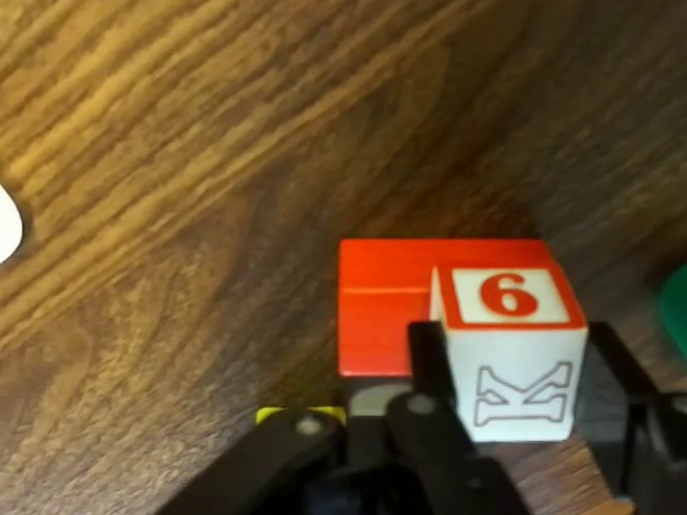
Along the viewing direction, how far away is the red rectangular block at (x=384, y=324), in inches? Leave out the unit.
7.8

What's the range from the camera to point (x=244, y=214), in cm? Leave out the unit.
21.7

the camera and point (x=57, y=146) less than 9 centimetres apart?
Nope.

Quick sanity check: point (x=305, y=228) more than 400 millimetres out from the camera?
Nope.

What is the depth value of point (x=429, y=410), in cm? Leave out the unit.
12.3

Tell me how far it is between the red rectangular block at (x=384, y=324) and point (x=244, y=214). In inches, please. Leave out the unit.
2.0

